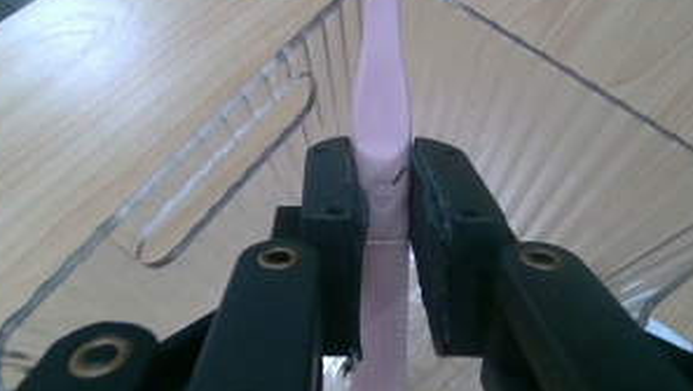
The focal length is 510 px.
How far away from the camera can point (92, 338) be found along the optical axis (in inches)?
2.49

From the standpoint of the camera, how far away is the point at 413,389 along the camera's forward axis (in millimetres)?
180

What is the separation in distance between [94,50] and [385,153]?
22.0 cm

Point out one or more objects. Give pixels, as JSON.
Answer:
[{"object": "clear plastic holder", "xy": [605, 120]}]

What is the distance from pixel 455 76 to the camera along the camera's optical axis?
23.9 cm

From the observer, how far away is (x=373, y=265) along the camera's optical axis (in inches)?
4.08

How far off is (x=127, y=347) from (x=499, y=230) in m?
0.06

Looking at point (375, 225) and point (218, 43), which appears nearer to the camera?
point (375, 225)

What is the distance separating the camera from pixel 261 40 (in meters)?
0.26

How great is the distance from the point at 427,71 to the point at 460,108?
0.083ft

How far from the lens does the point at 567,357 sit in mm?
58

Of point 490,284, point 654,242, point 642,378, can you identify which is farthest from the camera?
point 654,242

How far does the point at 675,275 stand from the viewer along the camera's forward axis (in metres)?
0.19

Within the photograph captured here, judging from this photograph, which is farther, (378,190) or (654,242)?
(654,242)

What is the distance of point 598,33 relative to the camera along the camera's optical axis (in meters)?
0.25

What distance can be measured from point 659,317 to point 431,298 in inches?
5.72

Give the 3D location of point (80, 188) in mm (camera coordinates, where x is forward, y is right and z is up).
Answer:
(224, -117, 3)

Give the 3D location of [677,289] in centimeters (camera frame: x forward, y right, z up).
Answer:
(19.4, 12.8, -3.6)
